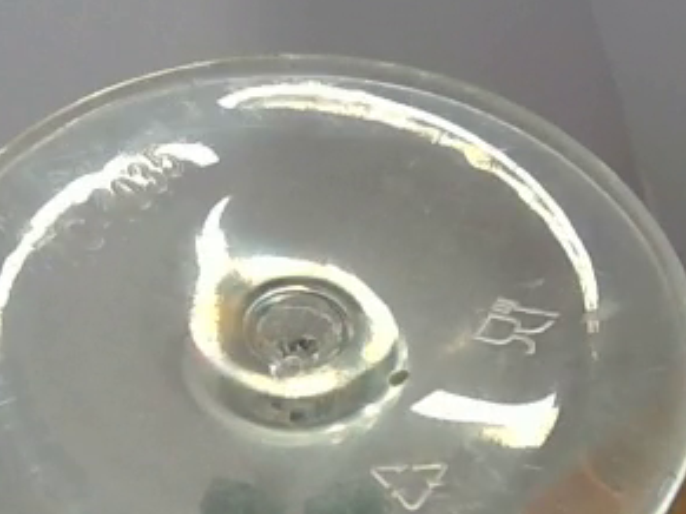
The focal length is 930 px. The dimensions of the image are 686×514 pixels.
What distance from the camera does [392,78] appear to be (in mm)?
119

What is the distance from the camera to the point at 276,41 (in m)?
0.697

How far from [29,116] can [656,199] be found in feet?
1.828

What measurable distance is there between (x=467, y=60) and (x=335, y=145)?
0.680m

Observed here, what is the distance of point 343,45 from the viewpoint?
0.721 meters

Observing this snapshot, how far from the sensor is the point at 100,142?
11.3cm

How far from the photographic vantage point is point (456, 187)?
0.111 meters

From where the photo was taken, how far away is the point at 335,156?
0.114 metres

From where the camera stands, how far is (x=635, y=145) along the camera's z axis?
863 millimetres

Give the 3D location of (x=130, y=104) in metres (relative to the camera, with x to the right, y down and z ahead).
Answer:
(-0.026, -0.018, 0.115)

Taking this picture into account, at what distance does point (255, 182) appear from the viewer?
11.2 centimetres

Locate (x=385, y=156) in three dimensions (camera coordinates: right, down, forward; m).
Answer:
(0.005, -0.012, 0.114)
